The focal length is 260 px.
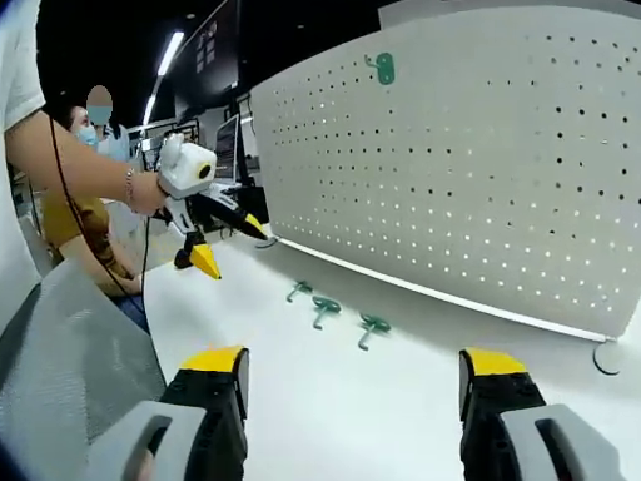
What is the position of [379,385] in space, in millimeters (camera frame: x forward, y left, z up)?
(234, -56, -147)

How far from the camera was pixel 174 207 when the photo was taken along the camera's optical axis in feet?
1.054

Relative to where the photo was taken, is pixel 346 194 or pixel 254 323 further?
pixel 346 194

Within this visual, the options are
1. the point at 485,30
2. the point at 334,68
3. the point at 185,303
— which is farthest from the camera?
the point at 185,303

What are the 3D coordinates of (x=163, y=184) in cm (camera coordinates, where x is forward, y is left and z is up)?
(32.0, 22.3, 7.4)

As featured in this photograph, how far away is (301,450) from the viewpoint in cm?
17.7

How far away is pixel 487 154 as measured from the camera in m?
0.230

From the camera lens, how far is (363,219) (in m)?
0.407

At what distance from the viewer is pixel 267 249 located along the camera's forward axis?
60.4 cm

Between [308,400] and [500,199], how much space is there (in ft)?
0.956

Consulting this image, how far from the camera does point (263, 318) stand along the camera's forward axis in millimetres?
367

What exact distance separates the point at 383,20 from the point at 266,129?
2.909 meters

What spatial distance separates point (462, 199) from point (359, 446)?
0.917 feet

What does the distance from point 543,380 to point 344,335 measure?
0.244 meters

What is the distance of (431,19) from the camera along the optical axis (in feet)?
0.671

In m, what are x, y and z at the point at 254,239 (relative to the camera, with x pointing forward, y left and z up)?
(0.684, 0.173, 0.001)

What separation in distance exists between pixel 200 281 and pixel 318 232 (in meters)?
0.263

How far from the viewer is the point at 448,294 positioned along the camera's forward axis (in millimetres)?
333

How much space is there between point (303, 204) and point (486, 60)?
0.403 meters

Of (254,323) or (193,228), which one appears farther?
(254,323)

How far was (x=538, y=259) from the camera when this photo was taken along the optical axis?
219mm

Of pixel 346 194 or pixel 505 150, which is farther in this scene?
pixel 346 194

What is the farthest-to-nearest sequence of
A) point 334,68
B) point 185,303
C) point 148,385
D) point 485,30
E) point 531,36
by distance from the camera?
1. point 185,303
2. point 334,68
3. point 148,385
4. point 485,30
5. point 531,36
